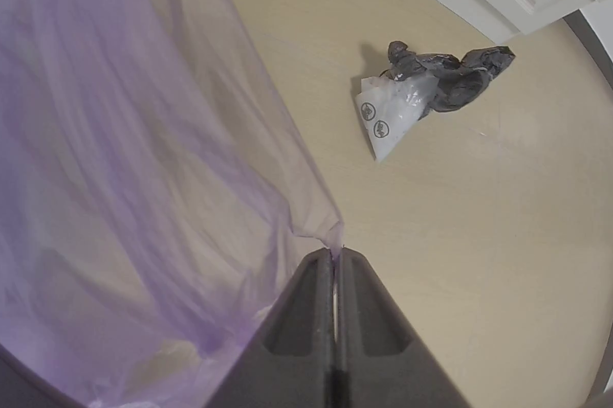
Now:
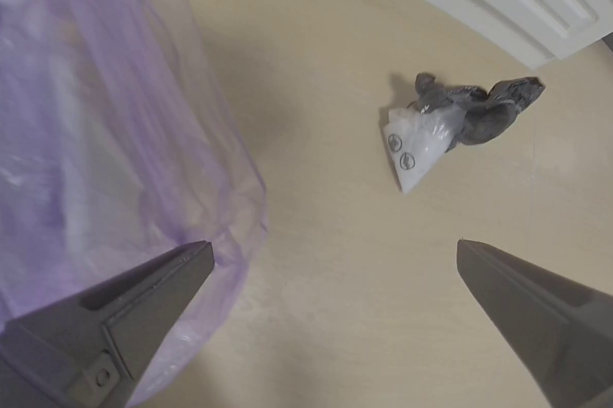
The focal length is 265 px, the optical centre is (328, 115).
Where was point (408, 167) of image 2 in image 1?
[382, 135]
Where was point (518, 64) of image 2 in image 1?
[483, 37]
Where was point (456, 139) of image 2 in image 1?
[429, 107]
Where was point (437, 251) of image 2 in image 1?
[412, 218]
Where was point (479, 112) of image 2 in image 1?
[452, 79]
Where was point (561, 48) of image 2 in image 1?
[526, 24]
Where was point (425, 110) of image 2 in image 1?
[398, 78]
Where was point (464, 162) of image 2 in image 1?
[435, 131]
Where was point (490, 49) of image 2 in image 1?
[457, 23]
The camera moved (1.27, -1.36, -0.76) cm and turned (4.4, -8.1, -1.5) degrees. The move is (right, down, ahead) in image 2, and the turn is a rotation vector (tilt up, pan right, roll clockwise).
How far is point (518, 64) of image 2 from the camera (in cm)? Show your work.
Same point in image 1: (483, 37)
Lens distortion: too large to triangulate
Depth by eye: about 53.4 cm
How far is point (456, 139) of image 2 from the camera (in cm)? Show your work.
Same point in image 1: (429, 107)
Lens distortion: too large to triangulate
Depth by eye: about 32.2 cm
